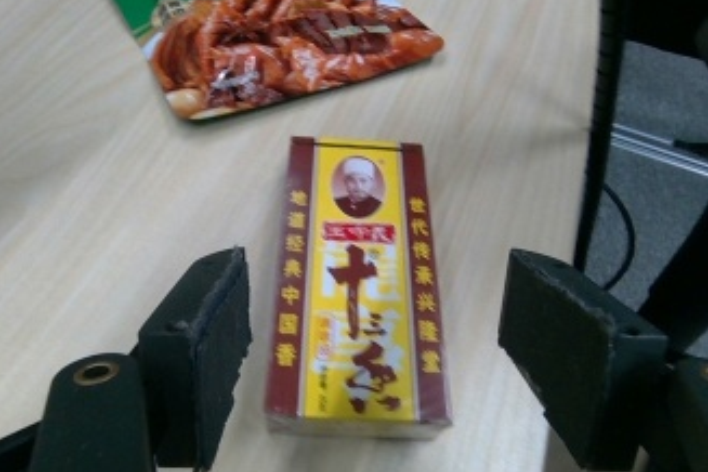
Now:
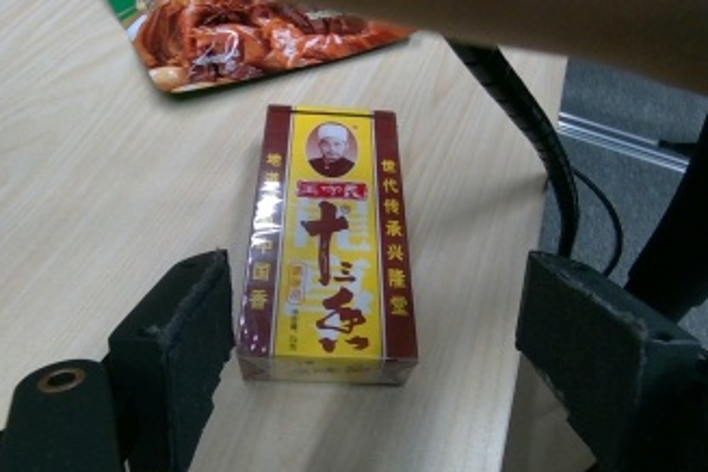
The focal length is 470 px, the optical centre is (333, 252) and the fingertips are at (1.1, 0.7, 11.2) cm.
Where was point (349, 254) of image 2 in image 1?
[378, 304]
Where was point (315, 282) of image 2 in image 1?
[343, 336]
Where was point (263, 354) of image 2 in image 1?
[291, 414]
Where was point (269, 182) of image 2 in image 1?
[294, 224]
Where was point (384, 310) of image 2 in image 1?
[415, 367]
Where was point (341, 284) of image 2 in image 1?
[370, 338]
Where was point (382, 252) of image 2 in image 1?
[412, 302]
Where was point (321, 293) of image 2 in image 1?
[349, 348]
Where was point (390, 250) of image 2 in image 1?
[421, 299]
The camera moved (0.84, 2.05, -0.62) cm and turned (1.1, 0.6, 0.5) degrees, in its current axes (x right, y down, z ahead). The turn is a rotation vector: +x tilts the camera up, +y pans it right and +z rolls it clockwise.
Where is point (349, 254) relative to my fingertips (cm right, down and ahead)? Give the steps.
In image 1: (378, 304)
Lens distortion: small
Corrected for the turn = (378, 304) rotated by (-1.1, -0.6, -0.5) degrees = (374, 313)
Parallax in y = 313 − 254 = 59 px
Pixels from centre = 313 − 252 = 61 px
Depth = (focal length × move down − pixels from centre × move ahead) ÷ parallax = (470 × 2.05 − 61 × (-0.62)) ÷ 59 = (963.5 − (-37.82)) ÷ 59 = 1001.32 ÷ 59 = 17.0 cm
Right of the camera = (x − centre x) × depth ÷ focal length = (349 − 333) × 17.0 ÷ 470 = 0.6 cm
Down from the camera = (y − centre y) × depth ÷ focal length = (254 − 252) × 17.0 ÷ 470 = 0.1 cm
Offset = (right, down, depth) − fingertips = (0.6, 0.1, 17.0) − (1.1, 0.7, 11.2) = (-0.5, -0.6, 5.8) cm
Between the fingers? no
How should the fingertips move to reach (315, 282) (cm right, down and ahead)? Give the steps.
In image 1: (343, 336)
Lens distortion: small
Corrected for the turn = (343, 336) rotated by (-1.1, -0.6, -0.5) degrees = (339, 345)
Parallax in y = 345 − 282 = 63 px
Pixels from centre = 345 − 252 = 93 px
Depth = (focal length × move down − pixels from centre × move ahead) ÷ parallax = (470 × 2.05 − 93 × (-0.62)) ÷ 63 = (963.5 − (-57.66)) ÷ 63 = 1021.16 ÷ 63 = 16.2 cm
Right of the camera = (x − centre x) × depth ÷ focal length = (315 − 333) × 16.2 ÷ 470 = -0.6 cm
Down from the camera = (y − centre y) × depth ÷ focal length = (282 − 252) × 16.2 ÷ 470 = 1.0 cm
Offset = (right, down, depth) − fingertips = (-0.6, 1.0, 16.2) − (1.1, 0.7, 11.2) = (-1.7, 0.3, 5.0) cm
Between the fingers? no
